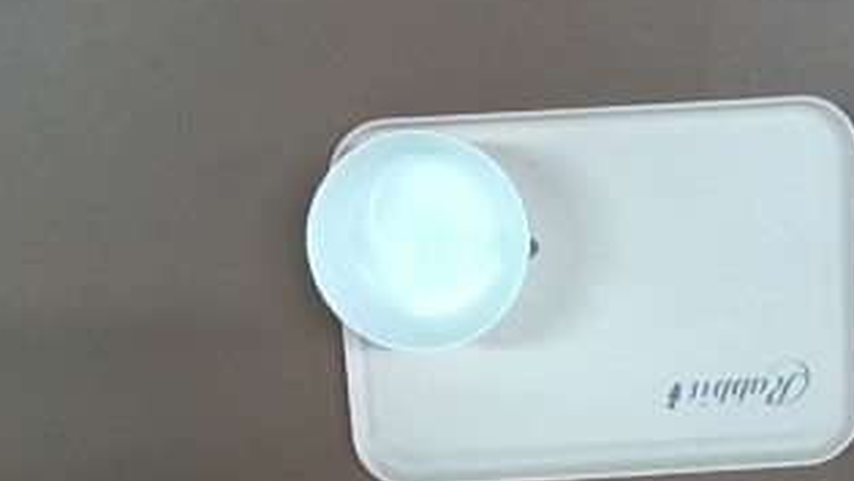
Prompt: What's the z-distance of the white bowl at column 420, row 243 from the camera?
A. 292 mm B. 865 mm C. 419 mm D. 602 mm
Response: D

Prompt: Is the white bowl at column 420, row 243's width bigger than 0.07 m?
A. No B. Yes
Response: B

